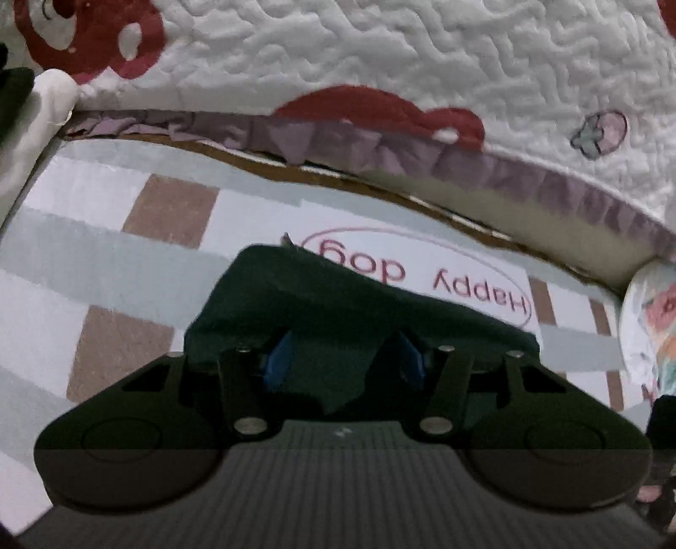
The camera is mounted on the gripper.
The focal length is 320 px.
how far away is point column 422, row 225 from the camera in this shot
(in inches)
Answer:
Approx. 12.5 inches
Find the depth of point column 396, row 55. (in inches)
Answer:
Approx. 7.9 inches
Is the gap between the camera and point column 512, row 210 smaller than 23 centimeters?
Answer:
No
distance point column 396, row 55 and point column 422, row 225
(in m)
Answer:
Approx. 0.172 meters
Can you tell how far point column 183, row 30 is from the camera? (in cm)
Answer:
Approx. 17.6 centimeters
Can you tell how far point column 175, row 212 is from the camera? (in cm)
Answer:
Approx. 22.7 centimeters
